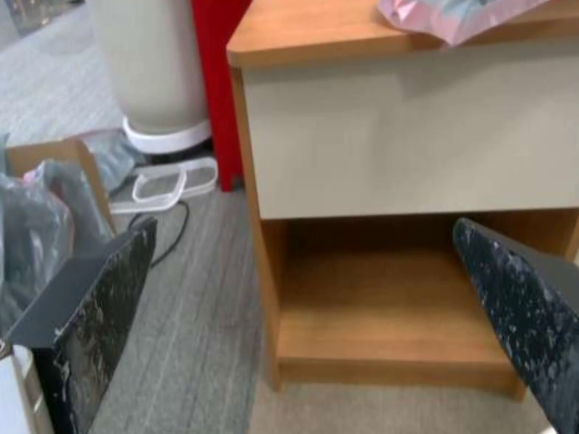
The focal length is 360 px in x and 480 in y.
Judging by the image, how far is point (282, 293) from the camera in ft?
2.133

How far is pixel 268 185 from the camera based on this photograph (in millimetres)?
423

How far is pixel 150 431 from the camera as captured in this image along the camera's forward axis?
0.575m

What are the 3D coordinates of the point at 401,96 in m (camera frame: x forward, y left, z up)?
(0.364, -0.111, 0.090)

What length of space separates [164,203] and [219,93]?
28.1cm

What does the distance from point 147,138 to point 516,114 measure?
964mm

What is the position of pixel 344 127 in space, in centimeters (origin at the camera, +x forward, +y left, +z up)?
(38.3, -5.7, 7.0)

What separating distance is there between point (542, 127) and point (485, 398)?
1.148 feet

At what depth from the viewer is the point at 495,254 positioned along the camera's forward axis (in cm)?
10.4

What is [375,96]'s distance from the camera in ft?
1.198

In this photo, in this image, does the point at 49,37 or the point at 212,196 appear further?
the point at 49,37

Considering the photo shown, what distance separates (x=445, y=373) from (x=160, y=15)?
2.861 feet

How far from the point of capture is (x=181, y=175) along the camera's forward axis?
40.97 inches

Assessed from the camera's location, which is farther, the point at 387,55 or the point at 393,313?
the point at 393,313

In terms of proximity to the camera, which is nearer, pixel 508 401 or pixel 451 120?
pixel 451 120

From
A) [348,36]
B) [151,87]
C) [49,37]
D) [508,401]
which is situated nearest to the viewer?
[348,36]

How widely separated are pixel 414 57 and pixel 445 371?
0.379 meters

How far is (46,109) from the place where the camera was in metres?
1.583

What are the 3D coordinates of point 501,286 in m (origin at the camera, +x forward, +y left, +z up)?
(0.102, -0.059, -0.014)

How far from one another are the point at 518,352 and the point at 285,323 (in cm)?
53.0

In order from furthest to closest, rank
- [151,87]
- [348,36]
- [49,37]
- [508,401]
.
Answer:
[49,37], [151,87], [508,401], [348,36]

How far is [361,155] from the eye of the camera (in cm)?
39.7

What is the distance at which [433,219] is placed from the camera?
762mm
